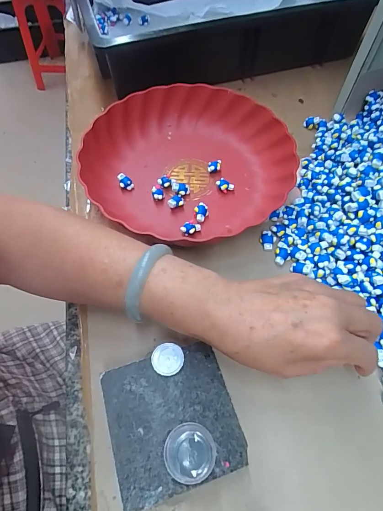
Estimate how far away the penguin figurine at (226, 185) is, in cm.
37.8
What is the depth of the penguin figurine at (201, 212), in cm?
35.9
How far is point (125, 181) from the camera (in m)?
0.371
